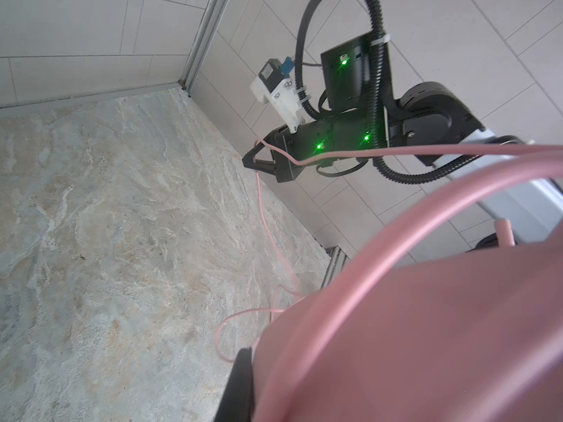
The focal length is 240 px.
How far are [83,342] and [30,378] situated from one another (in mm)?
60

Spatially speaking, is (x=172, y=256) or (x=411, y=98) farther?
(x=172, y=256)

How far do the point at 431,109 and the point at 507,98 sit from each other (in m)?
0.42

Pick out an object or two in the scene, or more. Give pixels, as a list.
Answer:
- pink cord (510, 148)

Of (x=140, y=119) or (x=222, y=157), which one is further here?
(x=222, y=157)

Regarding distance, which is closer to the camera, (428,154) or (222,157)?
(428,154)

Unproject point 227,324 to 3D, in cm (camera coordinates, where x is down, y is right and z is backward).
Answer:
(21.2, -11.0, -44.9)

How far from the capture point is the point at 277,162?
359mm

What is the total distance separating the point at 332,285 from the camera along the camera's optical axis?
68 mm

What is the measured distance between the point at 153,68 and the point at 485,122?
2.676 feet

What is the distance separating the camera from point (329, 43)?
24.28 inches

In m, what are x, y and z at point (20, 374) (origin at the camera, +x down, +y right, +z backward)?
(0.187, -0.320, -0.239)

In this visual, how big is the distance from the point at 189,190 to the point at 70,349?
35.4 cm

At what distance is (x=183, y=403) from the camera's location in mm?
337

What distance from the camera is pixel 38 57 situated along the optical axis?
38.8 centimetres

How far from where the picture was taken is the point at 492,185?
0.08 meters

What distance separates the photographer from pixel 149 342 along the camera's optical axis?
34.5cm

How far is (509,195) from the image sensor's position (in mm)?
301
